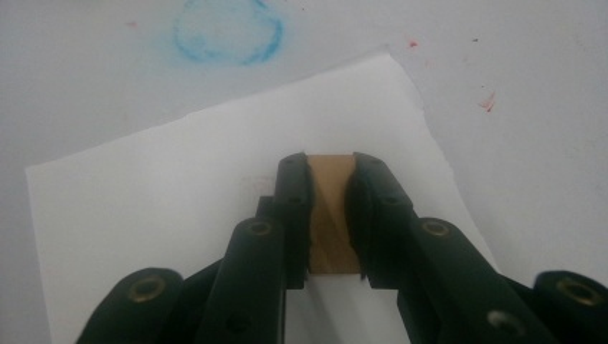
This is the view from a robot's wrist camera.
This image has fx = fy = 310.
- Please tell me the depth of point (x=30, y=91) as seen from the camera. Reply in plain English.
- From where the picture was taken, point (x=30, y=91) is about 4.9 in away.
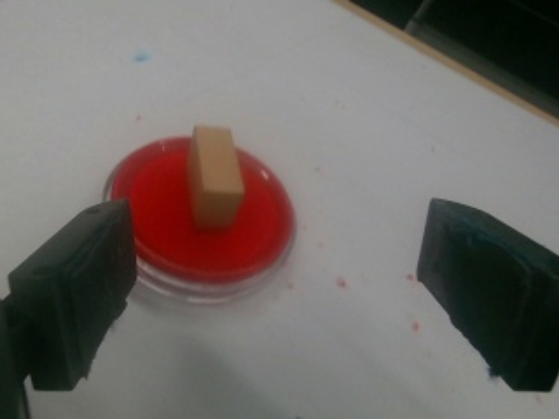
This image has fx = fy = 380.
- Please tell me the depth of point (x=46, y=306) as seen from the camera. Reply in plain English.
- From where the picture was taken, point (x=46, y=306) is about 2.4 in away.
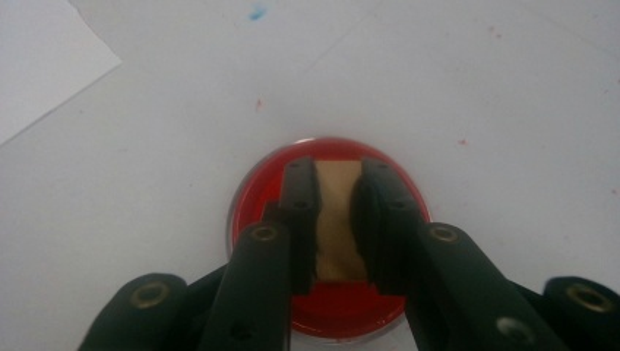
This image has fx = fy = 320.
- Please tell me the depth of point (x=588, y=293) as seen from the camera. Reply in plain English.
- From where the picture was taken, point (x=588, y=293) is about 2.4 in away.
